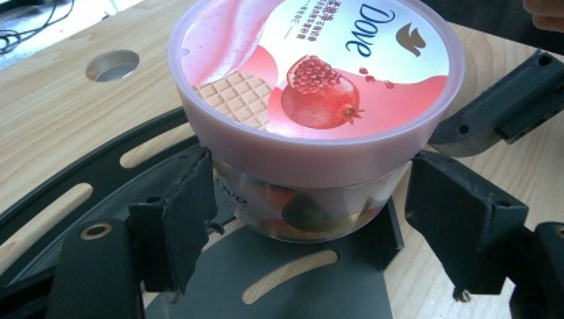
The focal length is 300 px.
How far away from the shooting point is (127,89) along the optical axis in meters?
0.260

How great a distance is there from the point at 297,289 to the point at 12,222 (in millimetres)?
145

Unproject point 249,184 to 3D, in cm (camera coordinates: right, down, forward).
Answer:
(-0.9, 0.7, 8.6)

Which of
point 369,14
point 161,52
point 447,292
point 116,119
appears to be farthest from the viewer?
point 161,52

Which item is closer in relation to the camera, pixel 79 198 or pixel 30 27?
pixel 79 198

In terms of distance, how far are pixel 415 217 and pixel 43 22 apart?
205.5 centimetres

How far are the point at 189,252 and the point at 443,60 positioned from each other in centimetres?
8.6

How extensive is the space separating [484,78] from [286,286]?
0.784 ft

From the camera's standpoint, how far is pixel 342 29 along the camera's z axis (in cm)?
8.7

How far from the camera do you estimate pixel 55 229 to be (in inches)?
6.75

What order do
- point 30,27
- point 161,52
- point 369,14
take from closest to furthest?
1. point 369,14
2. point 161,52
3. point 30,27

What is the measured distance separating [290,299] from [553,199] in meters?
0.174

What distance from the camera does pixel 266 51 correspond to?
0.272 feet

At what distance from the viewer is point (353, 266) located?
161 millimetres

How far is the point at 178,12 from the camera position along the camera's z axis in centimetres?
33.6

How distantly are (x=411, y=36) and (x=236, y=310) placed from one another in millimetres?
144

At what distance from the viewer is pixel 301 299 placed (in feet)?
0.501

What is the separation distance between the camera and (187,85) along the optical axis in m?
0.077

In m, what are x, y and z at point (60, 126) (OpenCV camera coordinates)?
(-0.177, -0.027, 0.236)

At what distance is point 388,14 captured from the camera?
0.092 meters

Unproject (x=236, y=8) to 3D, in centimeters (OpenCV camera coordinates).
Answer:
(-1.4, -4.8, 9.4)

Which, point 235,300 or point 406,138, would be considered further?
point 235,300

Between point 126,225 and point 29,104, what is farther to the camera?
point 29,104
